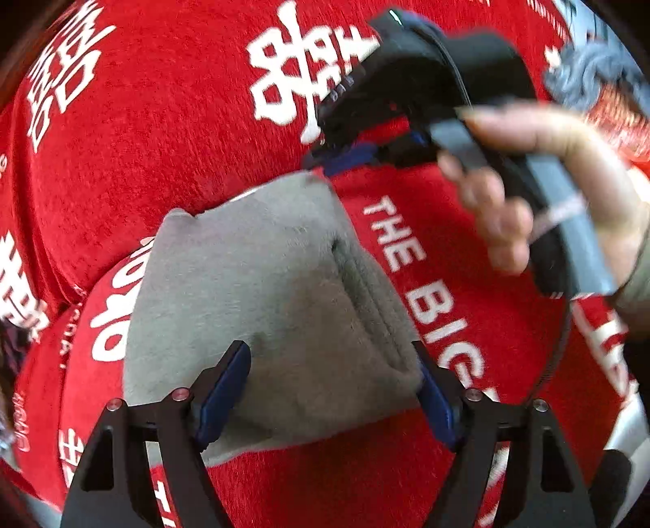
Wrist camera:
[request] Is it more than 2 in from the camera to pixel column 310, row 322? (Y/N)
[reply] Y
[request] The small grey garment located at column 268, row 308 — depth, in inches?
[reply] 6.0 in
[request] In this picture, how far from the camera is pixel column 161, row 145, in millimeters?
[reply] 212 mm
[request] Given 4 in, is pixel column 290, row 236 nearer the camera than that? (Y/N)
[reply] N
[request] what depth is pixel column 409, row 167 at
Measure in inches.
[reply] 6.8 in
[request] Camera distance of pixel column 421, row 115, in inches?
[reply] 4.4 in
